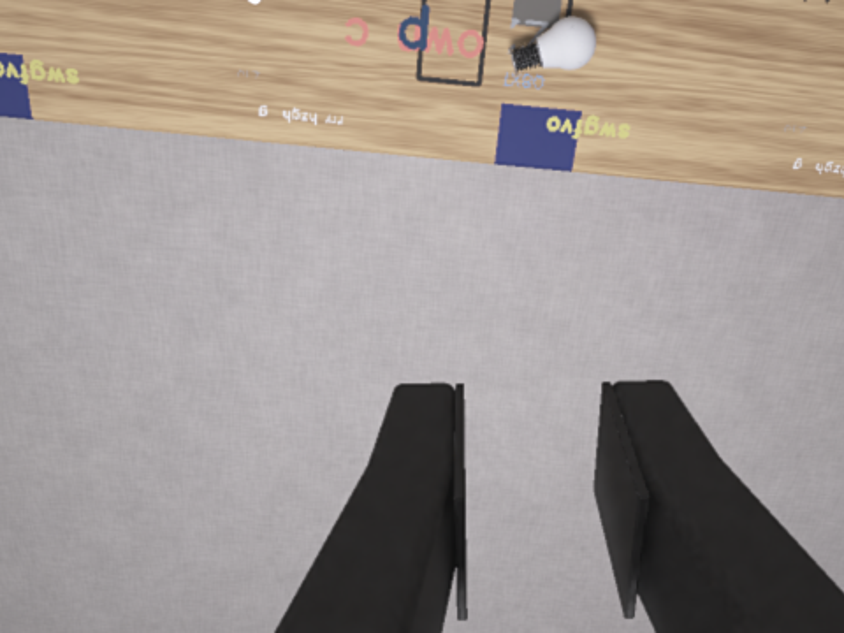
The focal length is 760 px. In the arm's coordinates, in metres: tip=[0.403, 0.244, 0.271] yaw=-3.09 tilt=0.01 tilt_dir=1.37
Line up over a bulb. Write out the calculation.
Bulb: pixel (558, 48)
Going straight down, the gripper lands at: (481, 78)
Error right in the picture ≈ 0.036 m
Error up in the picture ≈ 0.017 m
Picture right, in the arm's axes = (cos(yaw), sin(yaw)) = (cos(-3.09), sin(-3.09)) = (-0.999, -0.052)
Picture up, in the arm's axes = (-sin(yaw), cos(yaw)) = (0.052, -0.999)
Move = error right × picture right + error up × picture up = 0.036 × (-0.999, -0.052) + 0.017 × (0.052, -0.999) = (-0.035, -0.019) m
Target = tip + move = (0.403, 0.244) + (-0.035, -0.019) = (0.368, 0.225) m
Distance to move = √((-0.035)² + (-0.019)²) = 0.040 m
Lined up before the move (within 0.02 m)? 0.040 ≥ 0.02, so no
